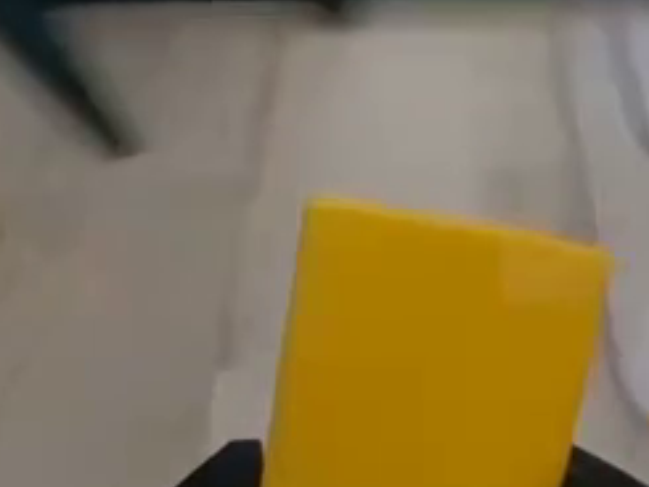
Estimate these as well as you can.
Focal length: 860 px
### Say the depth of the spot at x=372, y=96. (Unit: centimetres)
38.7 centimetres

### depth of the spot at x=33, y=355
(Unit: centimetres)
30.2 centimetres

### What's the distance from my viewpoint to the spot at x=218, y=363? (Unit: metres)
0.297 metres

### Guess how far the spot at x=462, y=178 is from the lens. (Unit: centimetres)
35.1 centimetres

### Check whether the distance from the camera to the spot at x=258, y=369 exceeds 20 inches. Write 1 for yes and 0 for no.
0

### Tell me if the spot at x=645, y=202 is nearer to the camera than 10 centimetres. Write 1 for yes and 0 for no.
0

